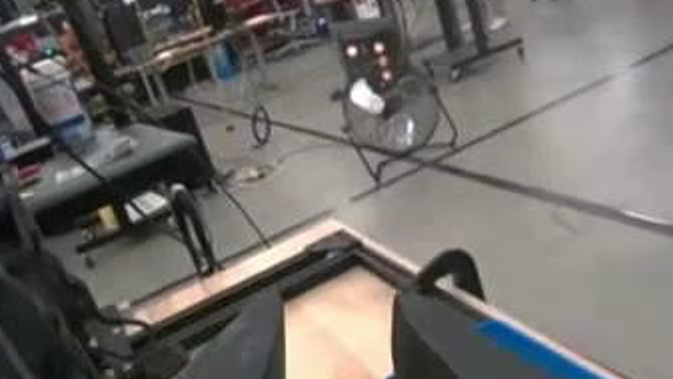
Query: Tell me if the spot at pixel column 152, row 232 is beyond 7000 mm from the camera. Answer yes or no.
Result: no
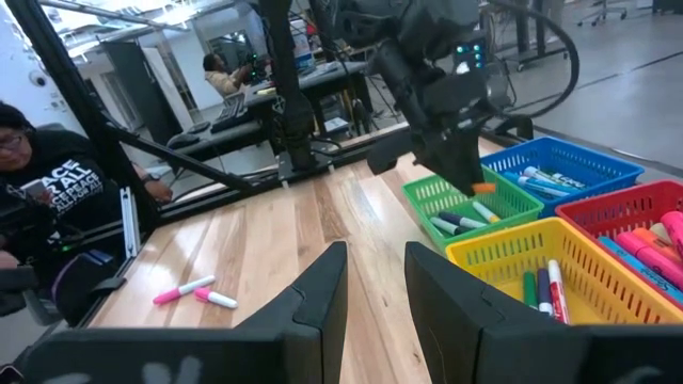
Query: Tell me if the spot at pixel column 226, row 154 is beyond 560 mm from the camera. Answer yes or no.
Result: yes
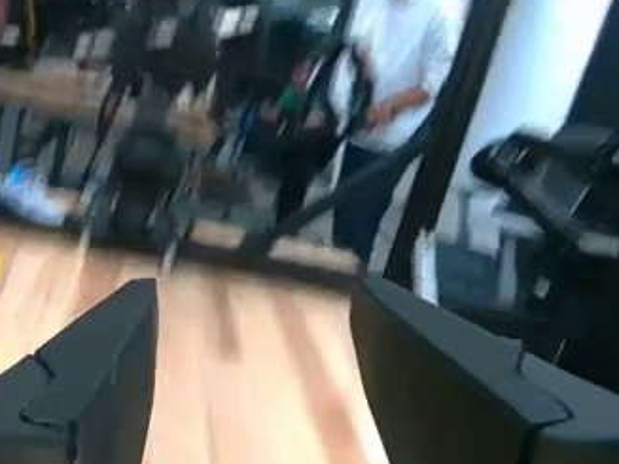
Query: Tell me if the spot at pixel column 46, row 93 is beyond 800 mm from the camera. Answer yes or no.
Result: yes
